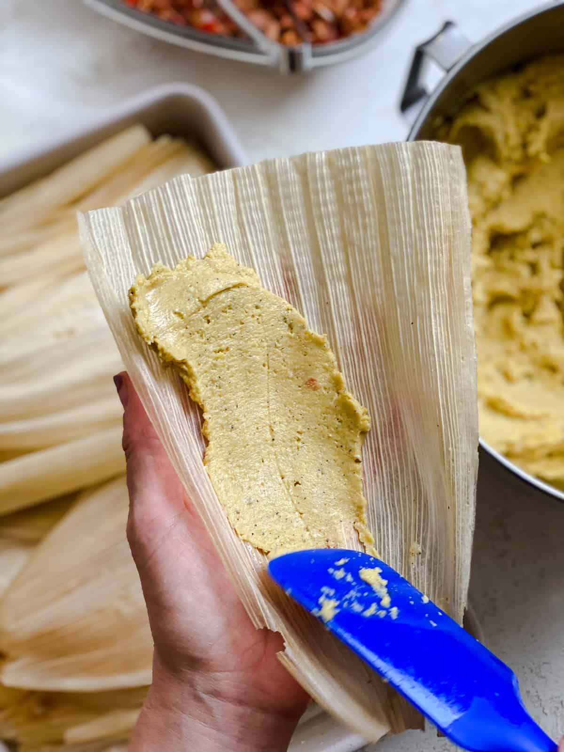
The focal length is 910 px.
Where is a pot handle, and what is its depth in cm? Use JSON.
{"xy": [441, 56], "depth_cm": 40.5}
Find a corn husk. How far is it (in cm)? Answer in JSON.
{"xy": [378, 341], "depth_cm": 35.4}
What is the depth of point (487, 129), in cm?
44.1
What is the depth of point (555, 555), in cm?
45.1
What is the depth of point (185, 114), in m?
0.48
